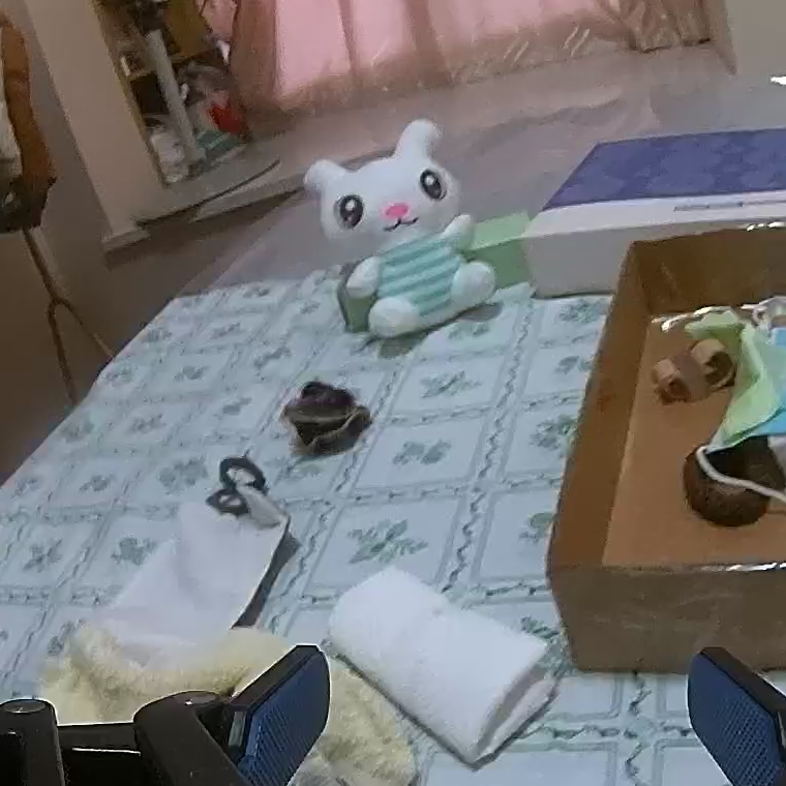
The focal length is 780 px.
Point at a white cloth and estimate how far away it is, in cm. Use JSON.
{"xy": [467, 676], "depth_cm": 32.1}
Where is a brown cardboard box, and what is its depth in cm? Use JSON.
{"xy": [652, 583], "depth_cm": 29.6}
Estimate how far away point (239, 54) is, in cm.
201.2
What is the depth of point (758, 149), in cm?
68.6
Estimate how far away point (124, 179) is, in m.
1.687
